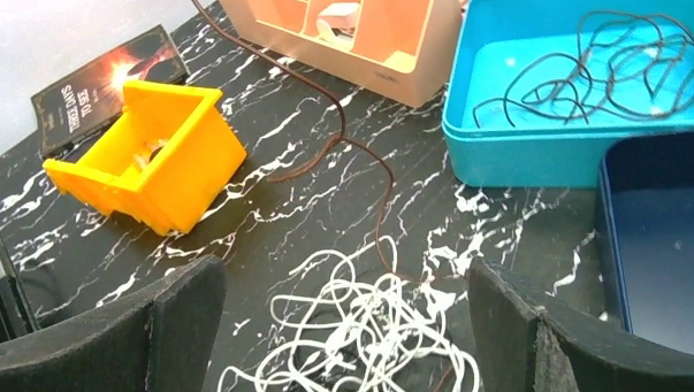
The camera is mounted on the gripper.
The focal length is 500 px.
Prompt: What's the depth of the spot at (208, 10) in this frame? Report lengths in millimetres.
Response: 762 millimetres

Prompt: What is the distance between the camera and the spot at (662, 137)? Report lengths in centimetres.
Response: 29.4 centimetres

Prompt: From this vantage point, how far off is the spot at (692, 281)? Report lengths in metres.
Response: 0.285 metres

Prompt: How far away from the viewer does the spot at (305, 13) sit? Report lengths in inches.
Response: 22.0 inches

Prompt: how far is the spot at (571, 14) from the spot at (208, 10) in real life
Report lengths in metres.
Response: 0.531 metres

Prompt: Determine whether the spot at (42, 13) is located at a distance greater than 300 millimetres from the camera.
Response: Yes

